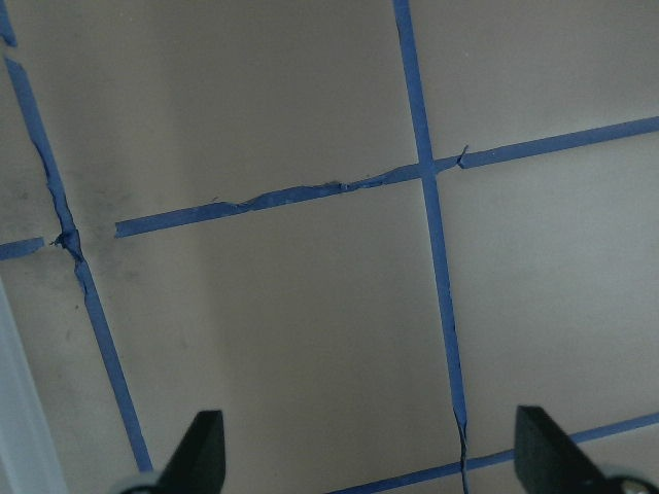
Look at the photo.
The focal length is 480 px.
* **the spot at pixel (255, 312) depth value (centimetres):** 33
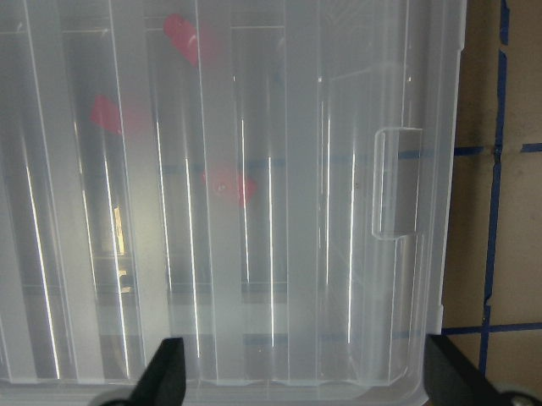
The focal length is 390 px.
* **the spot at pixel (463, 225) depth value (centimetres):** 49
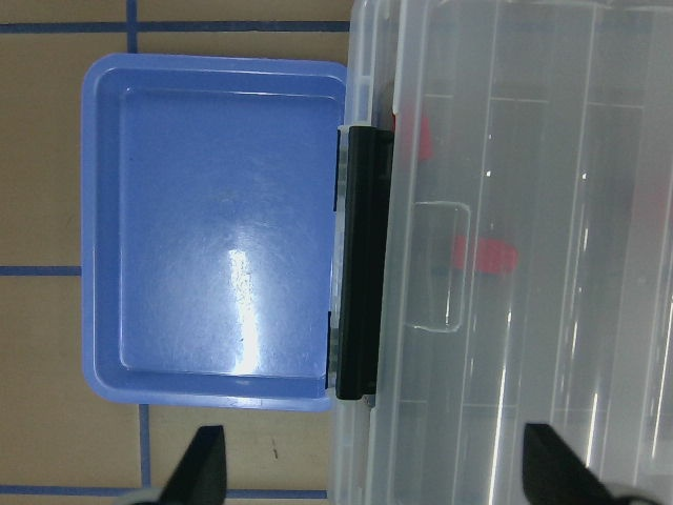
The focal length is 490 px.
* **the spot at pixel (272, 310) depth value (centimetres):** 50
